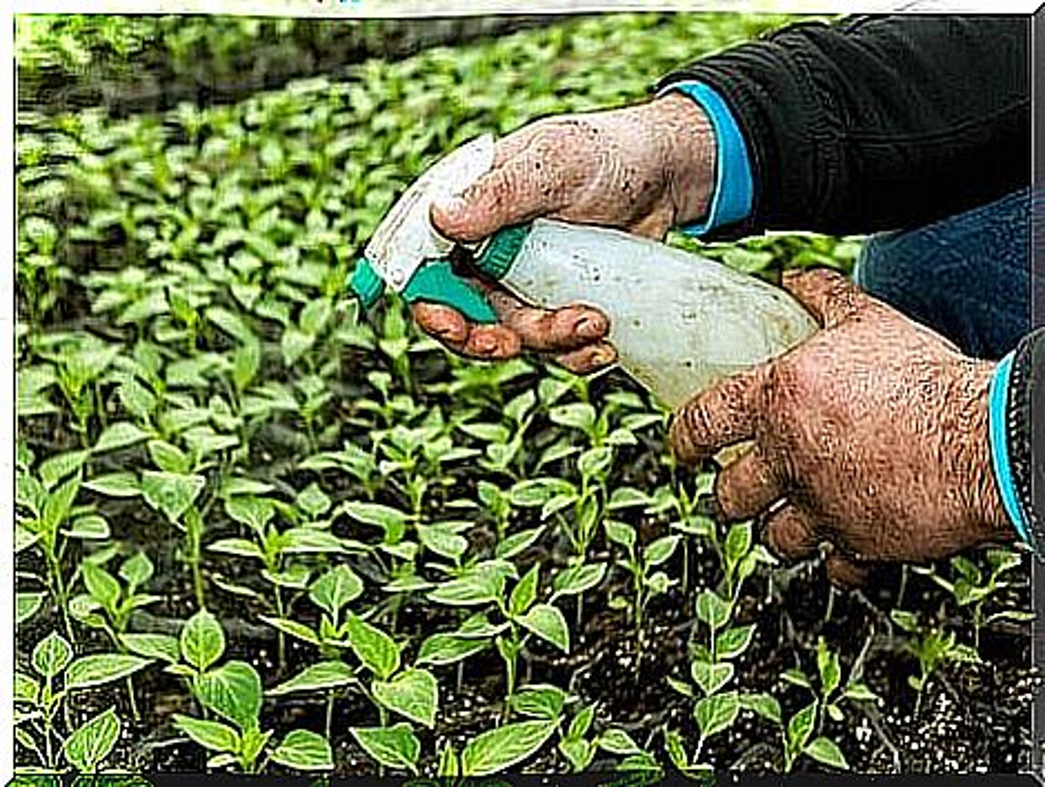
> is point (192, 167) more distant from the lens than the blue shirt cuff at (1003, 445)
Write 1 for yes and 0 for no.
1
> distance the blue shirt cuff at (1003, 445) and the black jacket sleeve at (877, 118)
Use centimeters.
19.5 centimeters
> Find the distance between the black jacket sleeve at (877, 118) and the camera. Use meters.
1.398 meters
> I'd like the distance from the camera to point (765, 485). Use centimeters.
140.4 centimeters
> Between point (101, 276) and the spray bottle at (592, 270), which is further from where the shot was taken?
point (101, 276)
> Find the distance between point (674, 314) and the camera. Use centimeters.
138.6 centimeters
